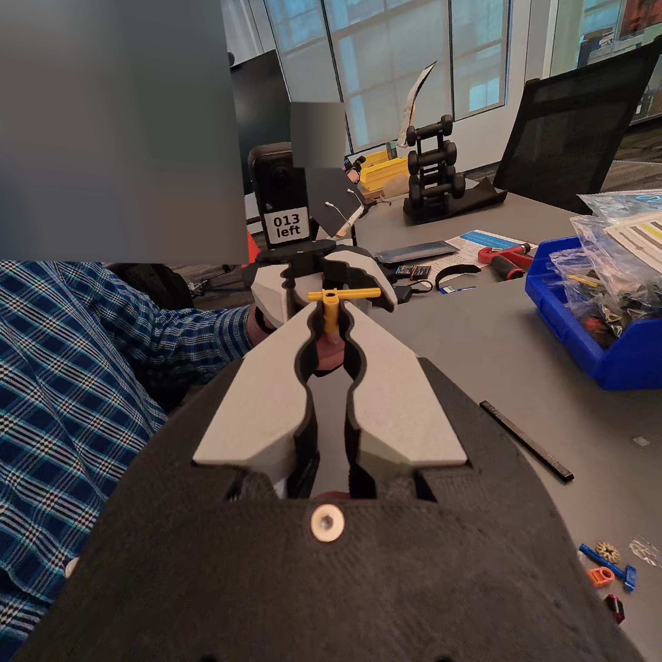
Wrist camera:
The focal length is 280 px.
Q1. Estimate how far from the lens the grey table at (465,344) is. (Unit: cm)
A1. 42.5 cm.

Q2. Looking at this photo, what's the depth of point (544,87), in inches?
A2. 36.3 in.

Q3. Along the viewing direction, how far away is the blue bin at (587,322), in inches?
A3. 13.5 in.

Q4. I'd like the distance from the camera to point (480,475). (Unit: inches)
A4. 2.4 in.

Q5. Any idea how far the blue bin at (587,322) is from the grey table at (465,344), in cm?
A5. 14.1 cm.

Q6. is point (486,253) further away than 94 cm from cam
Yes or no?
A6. No.

